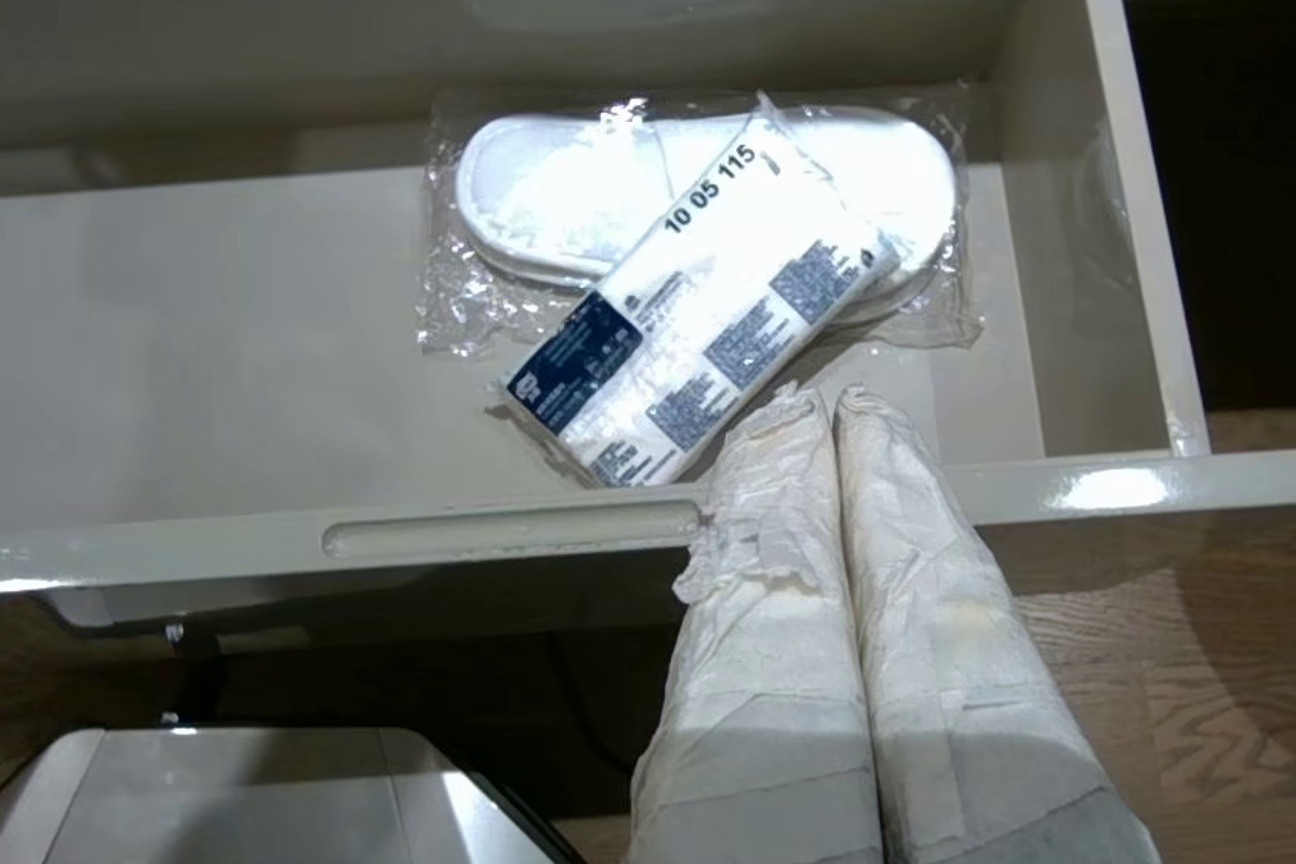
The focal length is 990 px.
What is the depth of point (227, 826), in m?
0.620
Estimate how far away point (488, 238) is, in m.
0.538
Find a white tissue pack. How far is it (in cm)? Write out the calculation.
Pixel: (758, 255)
Opposite edges: (570, 456), (830, 181)
Size in pixels = sqrt((830 - 570)^2 + (456 - 181)^2) = 378 px
Actual size: about 19.0 cm
Distance = focal length * actual size / size in pixels = 990 * 19.0 / 378 = 49.8 cm
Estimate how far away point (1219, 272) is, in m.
0.979
